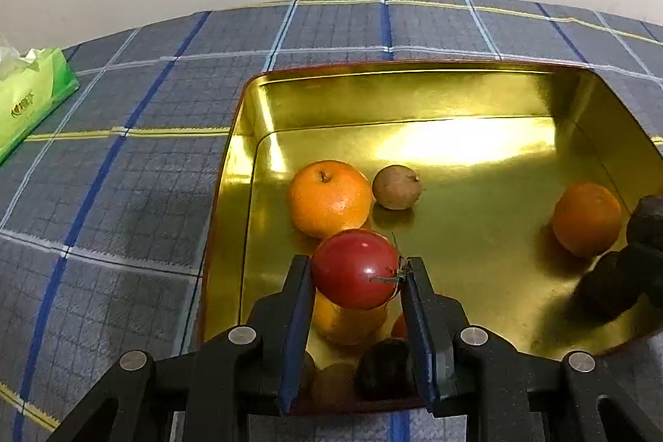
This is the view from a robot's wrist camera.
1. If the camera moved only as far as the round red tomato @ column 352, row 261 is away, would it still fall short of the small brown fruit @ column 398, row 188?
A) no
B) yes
B
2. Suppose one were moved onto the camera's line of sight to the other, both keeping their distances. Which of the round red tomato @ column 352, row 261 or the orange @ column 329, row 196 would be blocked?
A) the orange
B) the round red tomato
A
